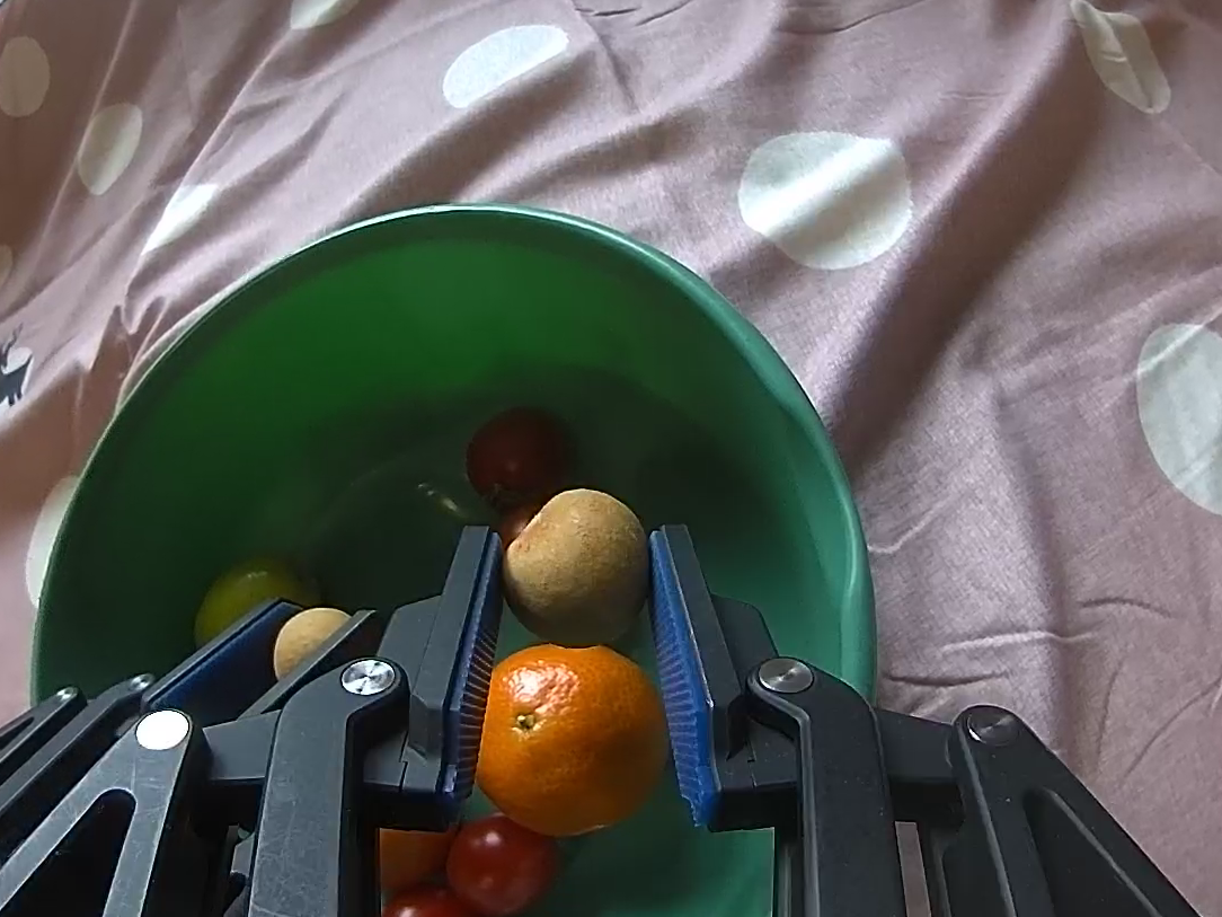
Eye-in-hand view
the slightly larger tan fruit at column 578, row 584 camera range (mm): 108
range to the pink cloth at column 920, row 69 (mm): 258
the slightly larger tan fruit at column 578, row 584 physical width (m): 0.024
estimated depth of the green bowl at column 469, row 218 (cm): 16.0
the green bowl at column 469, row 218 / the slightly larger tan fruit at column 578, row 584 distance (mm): 91
